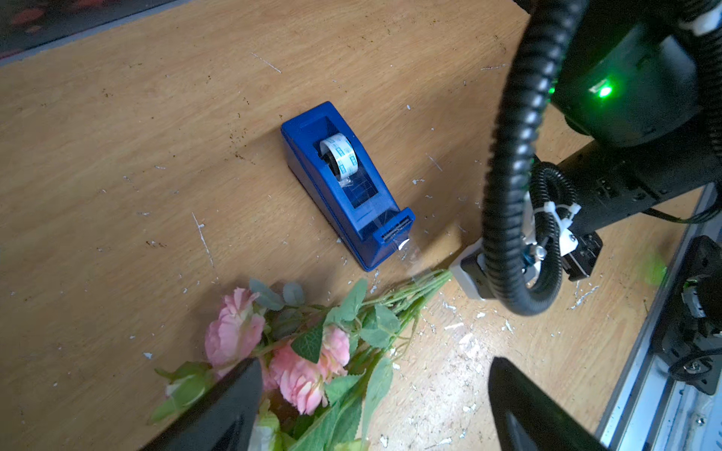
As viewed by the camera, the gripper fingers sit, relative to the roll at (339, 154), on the right.
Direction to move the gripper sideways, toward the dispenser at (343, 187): left.
